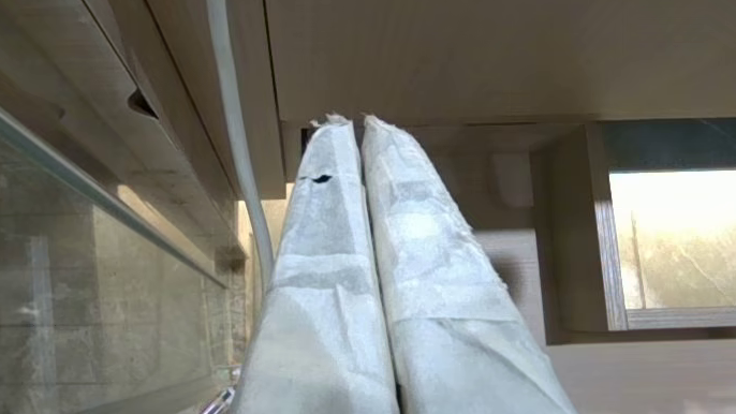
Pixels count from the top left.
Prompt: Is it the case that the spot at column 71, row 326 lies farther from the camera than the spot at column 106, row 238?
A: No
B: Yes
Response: A: No

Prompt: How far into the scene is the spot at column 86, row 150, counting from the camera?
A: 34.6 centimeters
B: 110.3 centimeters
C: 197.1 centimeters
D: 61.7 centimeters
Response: A: 34.6 centimeters

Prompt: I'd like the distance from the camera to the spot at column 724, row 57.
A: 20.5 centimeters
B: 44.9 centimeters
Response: B: 44.9 centimeters

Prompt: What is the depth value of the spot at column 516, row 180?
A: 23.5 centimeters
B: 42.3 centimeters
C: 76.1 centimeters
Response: C: 76.1 centimeters

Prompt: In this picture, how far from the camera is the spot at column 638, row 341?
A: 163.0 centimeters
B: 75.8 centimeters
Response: B: 75.8 centimeters

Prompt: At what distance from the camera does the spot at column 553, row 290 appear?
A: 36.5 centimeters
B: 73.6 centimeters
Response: B: 73.6 centimeters

